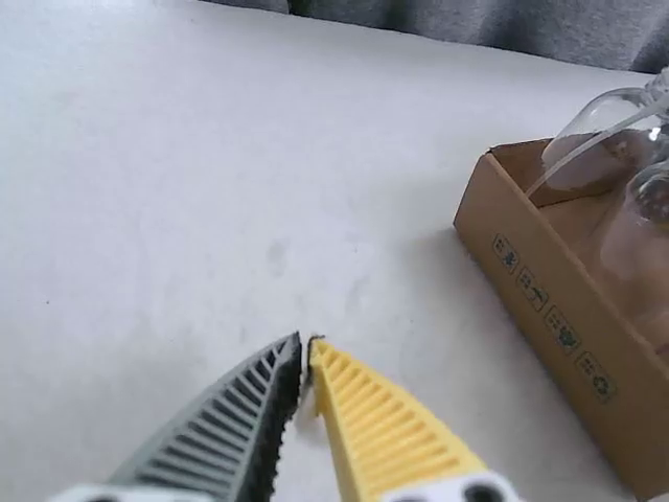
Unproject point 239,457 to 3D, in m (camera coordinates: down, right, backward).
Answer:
(0.037, -0.017, -0.085)

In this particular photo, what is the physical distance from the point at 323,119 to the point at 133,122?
12.3 centimetres

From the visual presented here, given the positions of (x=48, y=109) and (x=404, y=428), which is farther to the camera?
(x=48, y=109)

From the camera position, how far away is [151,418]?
185 millimetres

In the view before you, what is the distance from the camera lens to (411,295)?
0.787ft

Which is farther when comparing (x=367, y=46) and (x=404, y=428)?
(x=367, y=46)

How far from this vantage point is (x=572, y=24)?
1.349 ft

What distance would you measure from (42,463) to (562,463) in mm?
201

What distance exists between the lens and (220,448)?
8.6 centimetres

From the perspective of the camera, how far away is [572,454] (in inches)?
7.76

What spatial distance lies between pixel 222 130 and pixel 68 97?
0.337 feet

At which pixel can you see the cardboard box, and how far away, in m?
(491,214), 0.241 m

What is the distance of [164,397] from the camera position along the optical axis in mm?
192

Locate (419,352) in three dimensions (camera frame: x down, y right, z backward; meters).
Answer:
(0.047, 0.039, -0.221)

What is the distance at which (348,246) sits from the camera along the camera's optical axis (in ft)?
0.836

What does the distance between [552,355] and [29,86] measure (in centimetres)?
35.2

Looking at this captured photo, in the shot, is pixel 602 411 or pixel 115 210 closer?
pixel 602 411

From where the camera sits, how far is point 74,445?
17.5 centimetres
